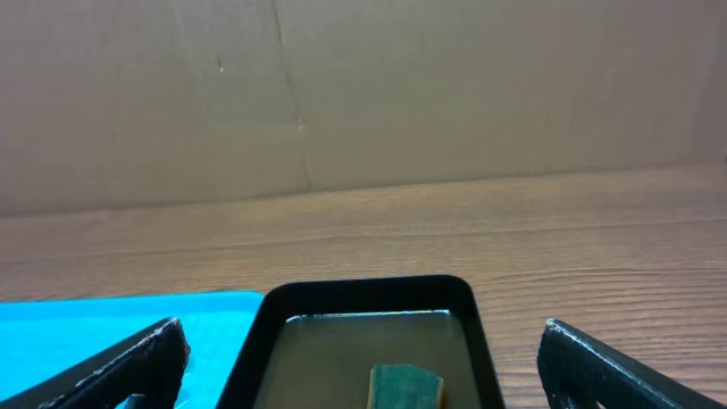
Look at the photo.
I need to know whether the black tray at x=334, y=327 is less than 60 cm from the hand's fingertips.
Yes.
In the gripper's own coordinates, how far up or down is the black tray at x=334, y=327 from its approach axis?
Down 17.7 cm.
